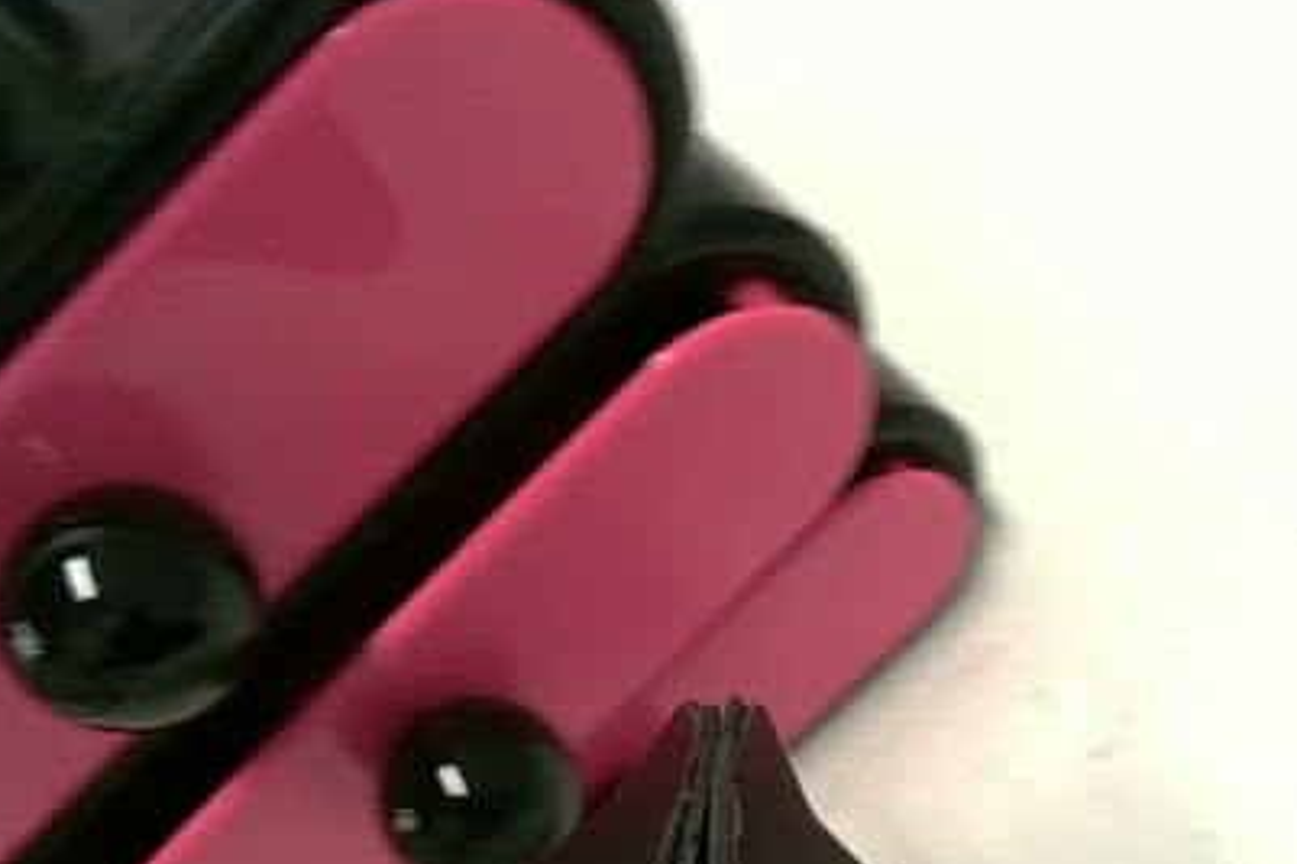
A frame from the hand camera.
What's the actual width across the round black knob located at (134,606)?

Approximately 1.1in

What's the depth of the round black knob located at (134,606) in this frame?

Approximately 5.9in

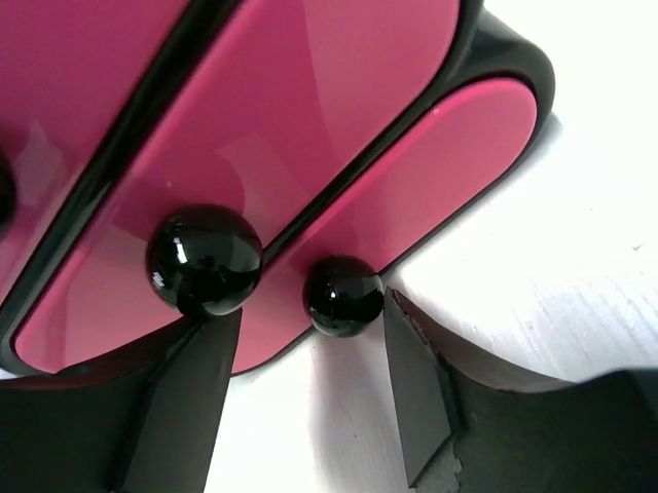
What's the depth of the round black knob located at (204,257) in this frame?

Approximately 3.8in

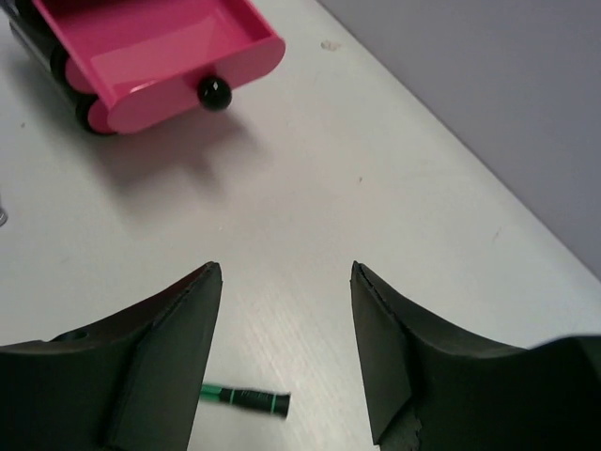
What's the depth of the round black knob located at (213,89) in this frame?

Approximately 12.5in

